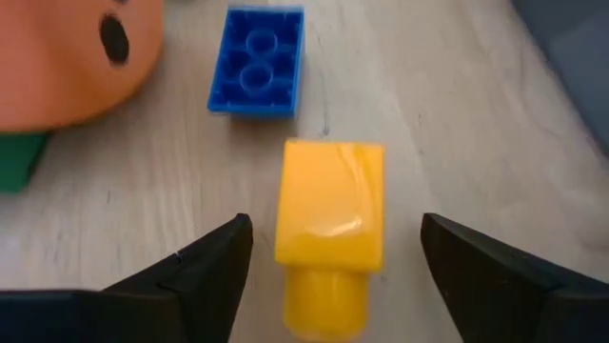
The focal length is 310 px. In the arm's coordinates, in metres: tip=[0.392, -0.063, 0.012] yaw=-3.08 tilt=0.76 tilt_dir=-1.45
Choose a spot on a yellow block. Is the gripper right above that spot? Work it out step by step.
Yellow block: at (328, 243)
Where the gripper would land: (335, 225)
Gap right in the picture ≈ -0.003 m
Gap up in the picture ≈ -0.010 m
Picture right, in the arm's axes = (cos(yaw), sin(yaw)) = (cos(-3.08), sin(-3.08)) = (-0.998, -0.062)
Picture up, in the arm's axes = (-sin(yaw), cos(yaw)) = (0.062, -0.998)
Move = gap right × picture right + gap up × picture up = -0.003 × (-0.998, -0.062) + (-0.010) × (0.062, -0.998) = (0.002, 0.010) m
Goal = tip + move = (0.392, -0.063) + (0.002, 0.010) = (0.394, -0.053) m
Distance to move = √(0.002² + 0.010²) = 0.010 m
Lined up (within 0.02 m)? 0.010 < 0.02, so yes
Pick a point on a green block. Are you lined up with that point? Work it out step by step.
Green block: at (22, 146)
Where the gripper would land: (335, 225)
Gap right in the picture ≈ -0.125 m
Gap up in the picture ≈ 0.033 m
Picture right, in the arm's axes = (cos(yaw), sin(yaw)) = (cos(-3.08), sin(-3.08)) = (-0.998, -0.062)
Picture up, in the arm's axes = (-sin(yaw), cos(yaw)) = (0.062, -0.998)
Move = gap right × picture right + gap up × picture up = -0.125 × (-0.998, -0.062) + 0.033 × (0.062, -0.998) = (0.127, -0.025) m
Goal = tip + move = (0.392, -0.063) + (0.127, -0.025) = (0.519, -0.088) m
Distance to move = √(0.127² + (-0.025)²) = 0.129 m
Lined up (within 0.02 m)? 0.129 ≥ 0.02, so no
